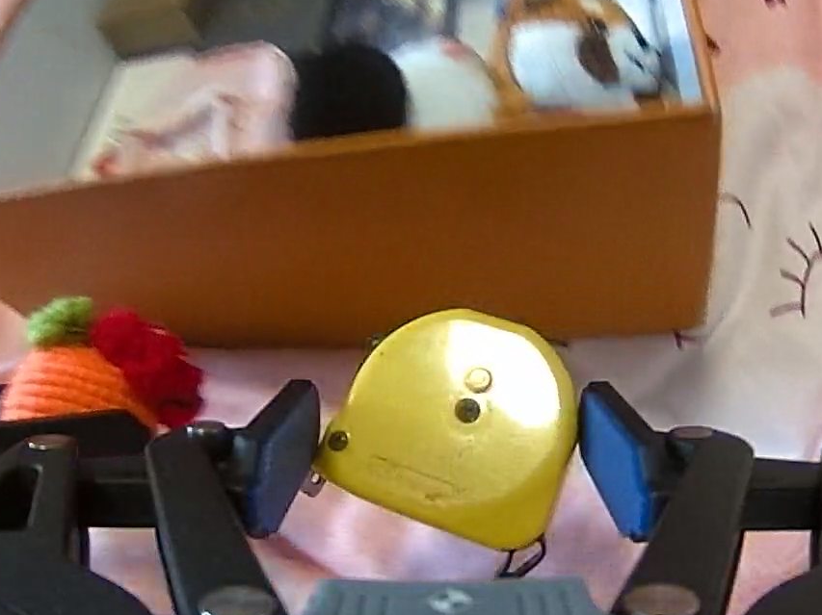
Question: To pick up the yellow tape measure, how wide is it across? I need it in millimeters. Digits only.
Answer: 47

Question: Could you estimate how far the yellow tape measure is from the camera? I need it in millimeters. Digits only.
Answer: 137

